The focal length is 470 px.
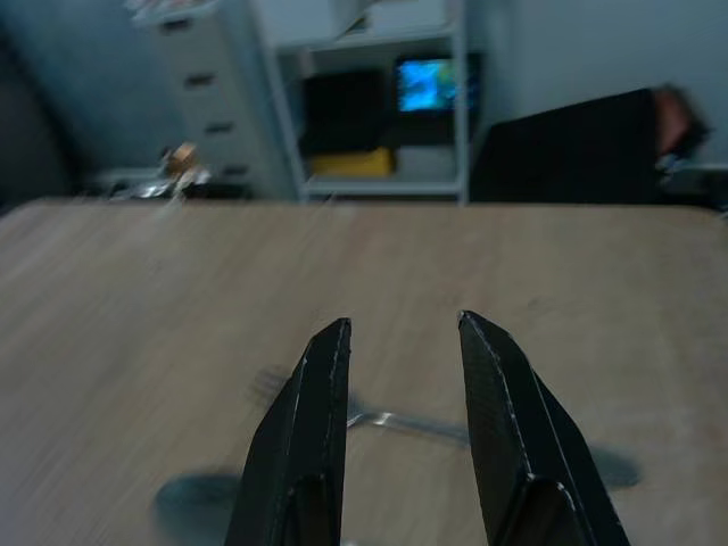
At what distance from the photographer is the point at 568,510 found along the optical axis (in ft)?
0.204

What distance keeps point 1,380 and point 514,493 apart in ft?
1.354

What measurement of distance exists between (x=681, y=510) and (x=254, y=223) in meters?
0.375

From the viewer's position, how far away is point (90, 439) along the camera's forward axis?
0.292 metres

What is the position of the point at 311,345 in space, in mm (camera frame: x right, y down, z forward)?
(-12, 13, 91)

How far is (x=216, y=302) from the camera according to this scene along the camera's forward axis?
0.368 metres

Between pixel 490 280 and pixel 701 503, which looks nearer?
pixel 701 503

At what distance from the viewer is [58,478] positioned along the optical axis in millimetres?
276

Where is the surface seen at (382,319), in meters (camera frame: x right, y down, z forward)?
(0.007, 0.029, 0.322)

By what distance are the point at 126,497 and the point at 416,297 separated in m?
0.211

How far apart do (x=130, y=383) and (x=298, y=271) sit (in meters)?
0.144

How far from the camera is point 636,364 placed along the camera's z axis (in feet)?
0.877

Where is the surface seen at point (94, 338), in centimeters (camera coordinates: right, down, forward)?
(-21.7, 4.8, 36.4)

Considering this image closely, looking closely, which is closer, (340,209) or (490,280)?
(490,280)

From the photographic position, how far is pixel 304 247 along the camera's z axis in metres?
0.400

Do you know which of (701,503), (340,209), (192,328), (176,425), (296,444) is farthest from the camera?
(340,209)

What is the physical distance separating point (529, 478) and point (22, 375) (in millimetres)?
403

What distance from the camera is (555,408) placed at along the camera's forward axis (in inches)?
2.98

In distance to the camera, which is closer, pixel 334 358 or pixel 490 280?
pixel 334 358

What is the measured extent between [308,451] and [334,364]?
0.020 meters

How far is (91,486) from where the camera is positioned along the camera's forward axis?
0.267m

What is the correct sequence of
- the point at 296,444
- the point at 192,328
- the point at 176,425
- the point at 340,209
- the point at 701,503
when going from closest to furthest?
the point at 296,444 → the point at 701,503 → the point at 176,425 → the point at 192,328 → the point at 340,209

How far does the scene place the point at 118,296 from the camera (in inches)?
15.69
